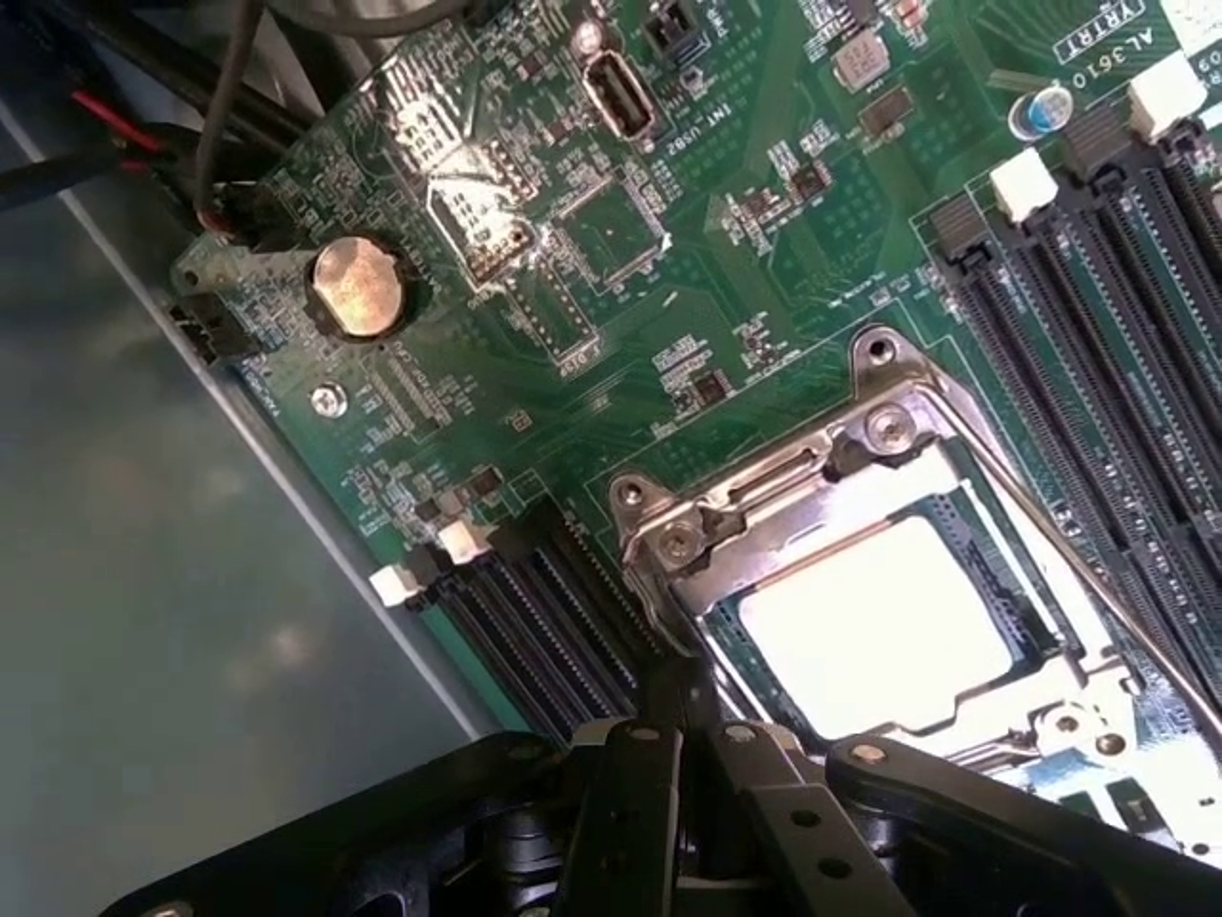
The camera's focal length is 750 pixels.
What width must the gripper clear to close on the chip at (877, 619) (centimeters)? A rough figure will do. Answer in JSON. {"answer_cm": 4}
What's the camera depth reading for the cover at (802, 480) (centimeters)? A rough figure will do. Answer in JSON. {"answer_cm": 14}
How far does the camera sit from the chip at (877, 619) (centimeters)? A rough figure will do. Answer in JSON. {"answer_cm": 15}
